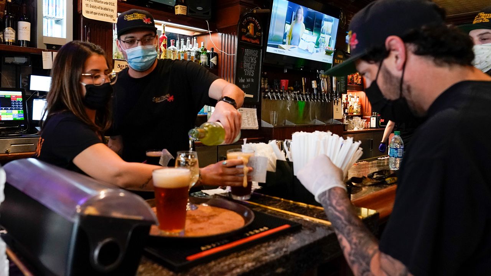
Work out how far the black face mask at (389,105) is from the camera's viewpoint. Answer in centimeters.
About 118.3 cm
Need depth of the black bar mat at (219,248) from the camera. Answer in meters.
About 1.088 m
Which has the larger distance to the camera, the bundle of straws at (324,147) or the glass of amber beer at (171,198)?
The bundle of straws
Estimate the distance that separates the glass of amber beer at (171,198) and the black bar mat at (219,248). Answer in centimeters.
About 15.1 cm
